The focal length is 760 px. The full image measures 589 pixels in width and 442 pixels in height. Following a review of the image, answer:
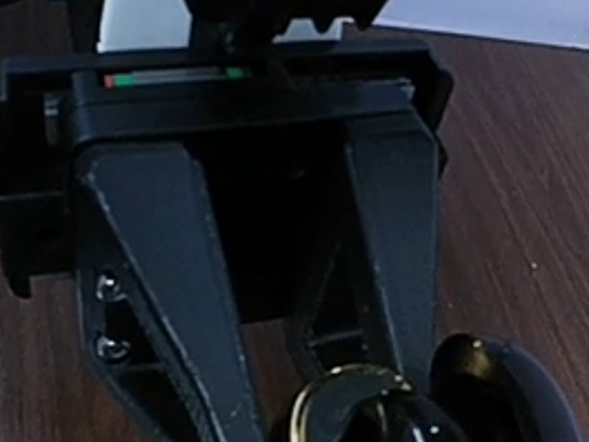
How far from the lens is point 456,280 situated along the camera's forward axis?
530 mm

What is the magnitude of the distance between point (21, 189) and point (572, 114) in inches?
25.69

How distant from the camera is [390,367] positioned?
0.402 feet

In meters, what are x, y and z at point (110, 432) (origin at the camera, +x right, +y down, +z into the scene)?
(-0.098, 0.117, 0.394)

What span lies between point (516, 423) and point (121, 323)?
7.8 cm

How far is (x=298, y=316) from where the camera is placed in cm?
17.0

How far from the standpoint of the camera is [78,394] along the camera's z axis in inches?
15.77

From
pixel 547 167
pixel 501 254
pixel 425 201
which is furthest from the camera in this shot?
pixel 547 167

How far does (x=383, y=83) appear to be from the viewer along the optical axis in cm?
15.5

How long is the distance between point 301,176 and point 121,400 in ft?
0.20

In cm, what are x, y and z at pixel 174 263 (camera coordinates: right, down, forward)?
(-1.9, 0.7, 12.1)

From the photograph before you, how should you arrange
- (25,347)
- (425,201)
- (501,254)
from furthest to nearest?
1. (501,254)
2. (25,347)
3. (425,201)

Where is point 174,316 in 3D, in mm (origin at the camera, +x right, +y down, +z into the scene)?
(-19, 15, 117)

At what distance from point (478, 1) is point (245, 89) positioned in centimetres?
70.9

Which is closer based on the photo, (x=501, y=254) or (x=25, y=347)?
(x=25, y=347)

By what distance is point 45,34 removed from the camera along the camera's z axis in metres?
0.57

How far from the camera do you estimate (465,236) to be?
55.9 centimetres

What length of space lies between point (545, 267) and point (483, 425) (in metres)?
0.48

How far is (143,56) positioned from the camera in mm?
143

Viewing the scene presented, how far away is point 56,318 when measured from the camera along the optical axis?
1.393 feet

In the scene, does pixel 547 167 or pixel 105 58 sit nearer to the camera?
pixel 105 58

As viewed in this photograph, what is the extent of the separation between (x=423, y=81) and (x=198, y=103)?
5.7cm
